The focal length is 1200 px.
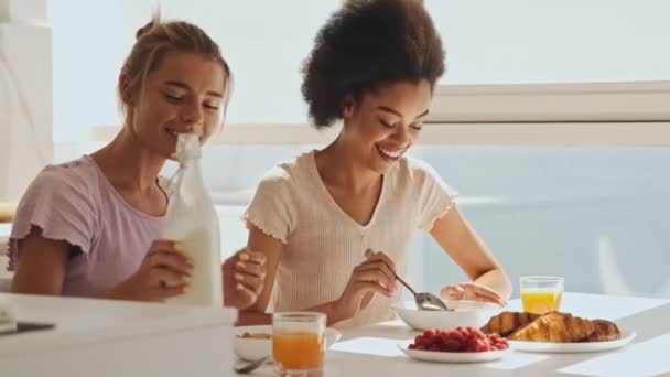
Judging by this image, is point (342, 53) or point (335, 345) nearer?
point (335, 345)

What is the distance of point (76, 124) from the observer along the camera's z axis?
4.68 metres

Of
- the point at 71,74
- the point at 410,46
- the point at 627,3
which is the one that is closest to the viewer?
the point at 410,46

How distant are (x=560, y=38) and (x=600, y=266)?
0.84 meters

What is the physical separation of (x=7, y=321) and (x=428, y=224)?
83.4 inches

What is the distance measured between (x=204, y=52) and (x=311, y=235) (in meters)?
0.62

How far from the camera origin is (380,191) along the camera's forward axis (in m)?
2.95

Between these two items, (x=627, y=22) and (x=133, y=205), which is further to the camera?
(x=627, y=22)

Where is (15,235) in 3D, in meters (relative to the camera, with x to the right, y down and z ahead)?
(-0.59, 0.09, 2.21)

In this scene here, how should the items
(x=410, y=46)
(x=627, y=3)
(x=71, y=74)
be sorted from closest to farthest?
(x=410, y=46)
(x=627, y=3)
(x=71, y=74)

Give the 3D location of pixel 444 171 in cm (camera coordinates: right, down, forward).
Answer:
(40, -6, 442)

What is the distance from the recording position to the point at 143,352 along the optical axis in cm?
110

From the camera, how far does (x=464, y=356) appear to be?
6.55 feet

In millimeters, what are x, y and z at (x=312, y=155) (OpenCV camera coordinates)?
(-55, -79, 2938)

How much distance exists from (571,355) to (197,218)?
2.44ft

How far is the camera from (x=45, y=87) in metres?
4.36

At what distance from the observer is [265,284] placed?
277 cm

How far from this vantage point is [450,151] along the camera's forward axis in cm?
443

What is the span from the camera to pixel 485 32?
411cm

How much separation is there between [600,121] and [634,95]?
0.14m

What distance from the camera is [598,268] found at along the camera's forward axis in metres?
4.27

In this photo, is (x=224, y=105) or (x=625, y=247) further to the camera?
(x=625, y=247)

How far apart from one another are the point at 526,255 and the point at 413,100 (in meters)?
1.74
